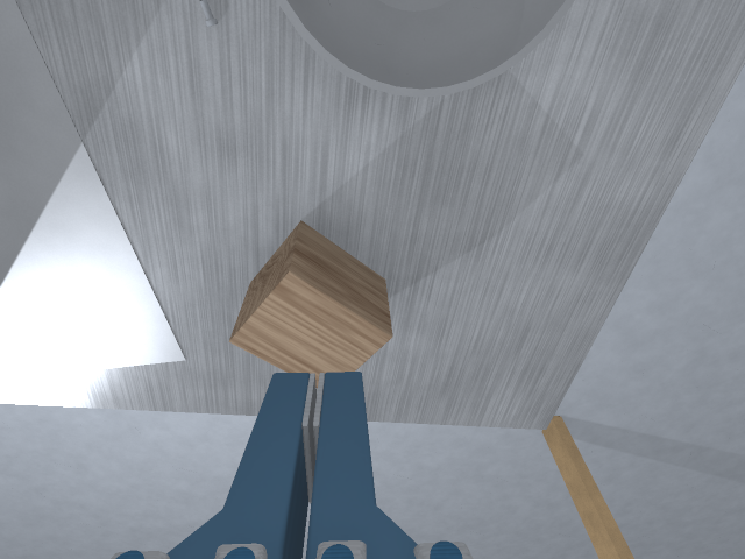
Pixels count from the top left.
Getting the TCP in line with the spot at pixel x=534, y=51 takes 9.0 centimeters to the right and 8.6 centimeters up.
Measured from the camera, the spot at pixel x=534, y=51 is 18.8 centimeters away.
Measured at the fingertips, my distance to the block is 9.3 centimeters.
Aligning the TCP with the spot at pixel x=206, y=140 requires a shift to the left.
